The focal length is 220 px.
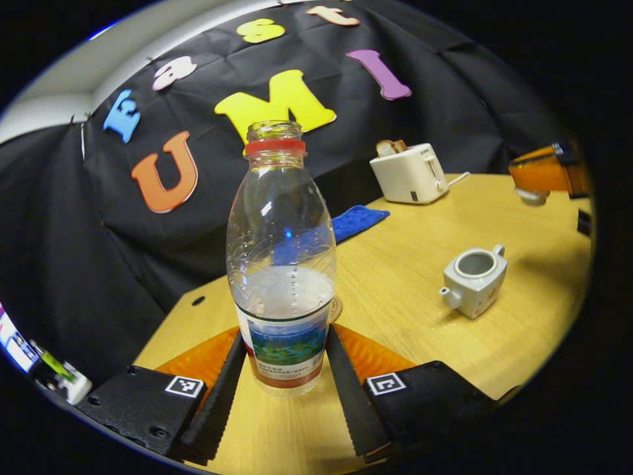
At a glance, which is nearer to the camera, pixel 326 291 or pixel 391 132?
pixel 326 291

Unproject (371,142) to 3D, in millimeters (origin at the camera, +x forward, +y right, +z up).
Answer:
(632, 196, 360)

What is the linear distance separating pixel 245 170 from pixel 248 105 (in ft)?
0.852

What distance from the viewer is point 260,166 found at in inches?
3.55

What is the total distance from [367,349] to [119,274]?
2.957ft

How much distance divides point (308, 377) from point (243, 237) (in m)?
0.117

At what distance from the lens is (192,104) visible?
1.659 ft

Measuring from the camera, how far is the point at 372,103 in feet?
1.953

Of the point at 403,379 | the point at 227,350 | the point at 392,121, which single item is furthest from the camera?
the point at 392,121

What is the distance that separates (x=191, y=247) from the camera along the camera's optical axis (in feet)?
2.089

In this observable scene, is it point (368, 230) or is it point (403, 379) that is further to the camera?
point (368, 230)

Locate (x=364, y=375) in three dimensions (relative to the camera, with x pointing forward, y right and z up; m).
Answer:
(0.079, 0.026, -0.074)

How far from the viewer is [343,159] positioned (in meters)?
0.621

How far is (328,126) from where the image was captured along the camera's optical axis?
0.588m

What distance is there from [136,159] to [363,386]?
3.105 feet

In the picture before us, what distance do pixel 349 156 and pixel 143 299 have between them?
974 mm

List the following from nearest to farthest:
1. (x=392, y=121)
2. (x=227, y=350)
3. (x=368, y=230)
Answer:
(x=227, y=350)
(x=368, y=230)
(x=392, y=121)

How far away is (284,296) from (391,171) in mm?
514

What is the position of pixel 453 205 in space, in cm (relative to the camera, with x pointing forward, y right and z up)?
(42.6, 33.3, 8.8)

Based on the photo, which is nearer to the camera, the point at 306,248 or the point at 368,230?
the point at 306,248

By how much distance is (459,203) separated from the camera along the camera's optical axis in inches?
16.51

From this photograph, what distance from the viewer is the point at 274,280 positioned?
0.091 metres

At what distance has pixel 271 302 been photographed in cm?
9.3
